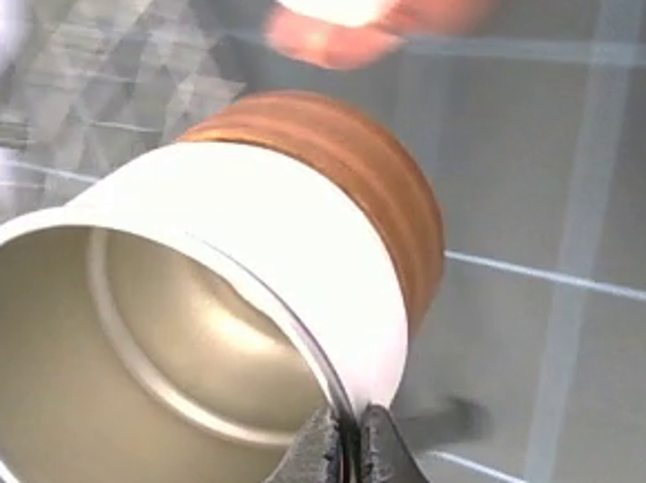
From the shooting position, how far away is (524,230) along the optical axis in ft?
1.462

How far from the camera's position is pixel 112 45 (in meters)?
0.603

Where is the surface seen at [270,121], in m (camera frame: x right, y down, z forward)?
(-0.011, -0.025, 0.184)

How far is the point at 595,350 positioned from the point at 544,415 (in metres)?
0.044

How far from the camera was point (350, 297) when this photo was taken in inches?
5.88

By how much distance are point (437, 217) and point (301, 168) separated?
0.045m

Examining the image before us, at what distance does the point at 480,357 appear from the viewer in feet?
1.516

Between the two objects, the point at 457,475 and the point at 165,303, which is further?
the point at 457,475

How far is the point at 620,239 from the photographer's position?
412mm

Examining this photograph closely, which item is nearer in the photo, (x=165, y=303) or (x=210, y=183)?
(x=210, y=183)

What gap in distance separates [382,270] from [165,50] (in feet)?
1.449

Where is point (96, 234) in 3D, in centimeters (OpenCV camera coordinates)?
(-4.4, -0.1, 17.5)

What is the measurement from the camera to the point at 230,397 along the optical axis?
0.635ft

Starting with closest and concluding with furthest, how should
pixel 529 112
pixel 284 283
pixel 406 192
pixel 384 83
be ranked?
pixel 284 283, pixel 406 192, pixel 529 112, pixel 384 83

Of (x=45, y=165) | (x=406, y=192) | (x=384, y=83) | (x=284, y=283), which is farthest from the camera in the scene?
(x=45, y=165)

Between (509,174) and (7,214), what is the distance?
15.93 inches

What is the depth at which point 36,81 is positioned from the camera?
65.6 cm

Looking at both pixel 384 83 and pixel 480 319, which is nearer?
pixel 480 319

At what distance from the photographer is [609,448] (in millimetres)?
413

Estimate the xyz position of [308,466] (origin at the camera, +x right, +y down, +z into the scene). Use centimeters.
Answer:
(-0.2, 3.0, 11.3)

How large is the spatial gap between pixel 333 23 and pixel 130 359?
272mm

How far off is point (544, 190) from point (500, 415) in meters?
0.120

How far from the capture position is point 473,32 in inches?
18.43
